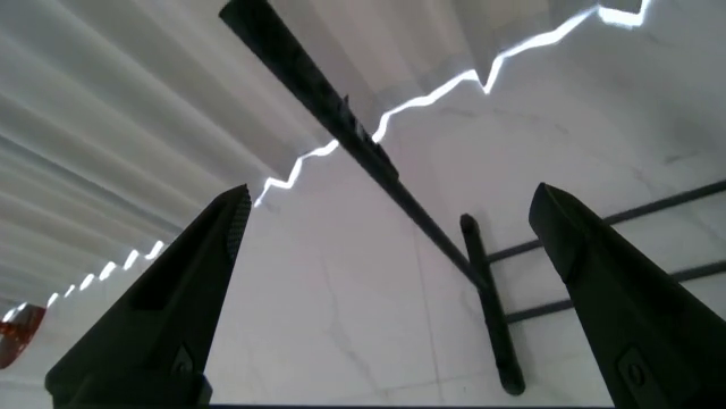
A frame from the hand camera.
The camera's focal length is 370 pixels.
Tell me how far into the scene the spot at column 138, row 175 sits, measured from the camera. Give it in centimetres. ~131.8 centimetres
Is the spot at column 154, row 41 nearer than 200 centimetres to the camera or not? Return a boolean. true
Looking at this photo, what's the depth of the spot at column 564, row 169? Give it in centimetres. ~86.0 centimetres
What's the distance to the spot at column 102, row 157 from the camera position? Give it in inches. ~48.8 inches
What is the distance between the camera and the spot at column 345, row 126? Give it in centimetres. ~41.5 centimetres
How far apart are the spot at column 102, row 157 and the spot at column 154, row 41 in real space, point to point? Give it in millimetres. ~475 millimetres
